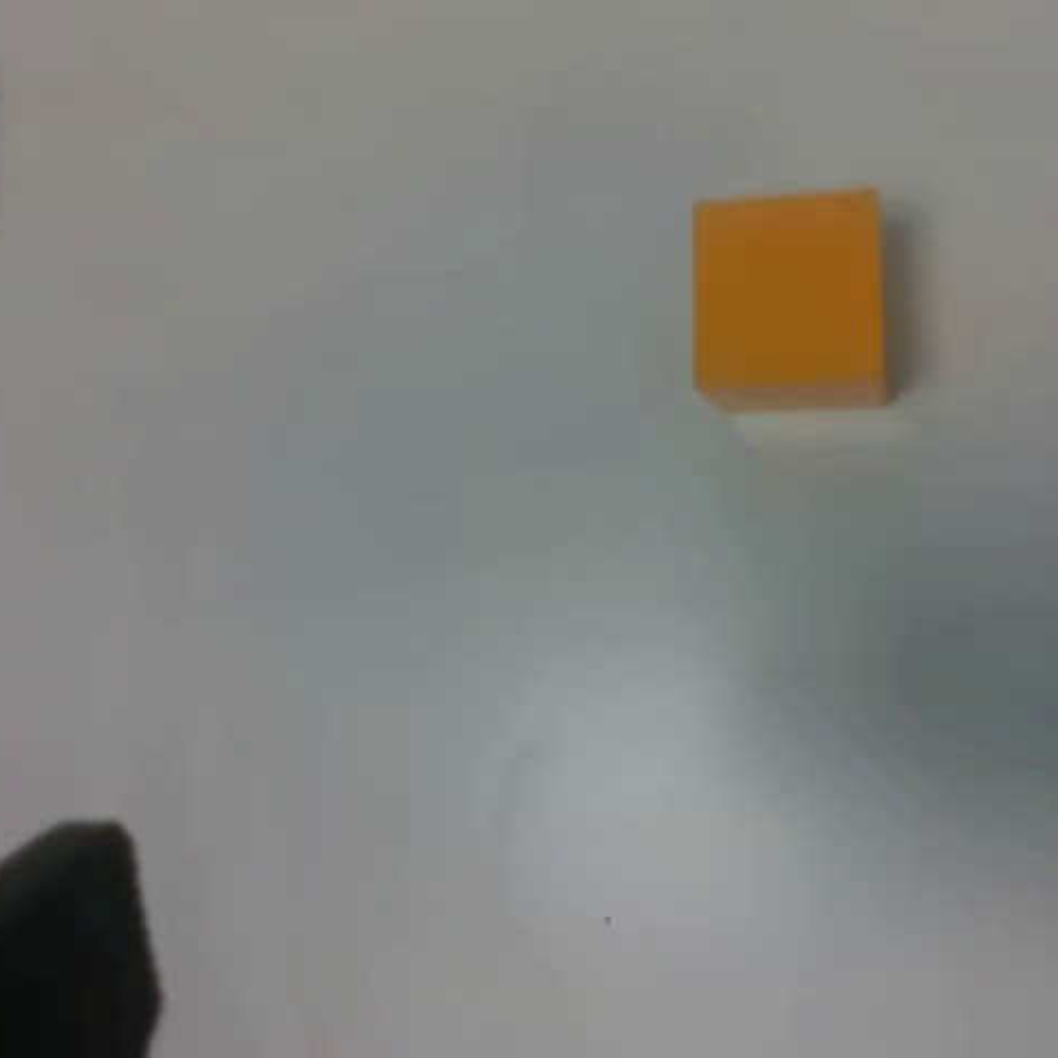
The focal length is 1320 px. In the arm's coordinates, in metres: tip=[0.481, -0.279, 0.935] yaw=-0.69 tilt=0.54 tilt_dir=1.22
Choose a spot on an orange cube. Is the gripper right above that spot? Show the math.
Orange cube: at (787, 285)
Where the gripper would land: (816, 765)
Error right in the image ~ -0.002 m
Error up in the image ~ 0.105 m
Image right, in the arm's axes = (cos(yaw), sin(yaw)) = (cos(-0.69), sin(-0.69)) = (0.771, -0.637)
Image up, in the arm's axes = (-sin(yaw), cos(yaw)) = (0.637, 0.771)
Move = error right * image right + error up * image up = -0.002 * (0.771, -0.637) + 0.105 * (0.637, 0.771) = (0.065, 0.082) m
Goal = tip + move = (0.481, -0.279) + (0.065, 0.082) = (0.546, -0.197) m
Length of the move = sqrt(0.065**2 + 0.082**2) = 0.105 m
Lined up (within 0.02 m)? 0.105 >= 0.02, so no
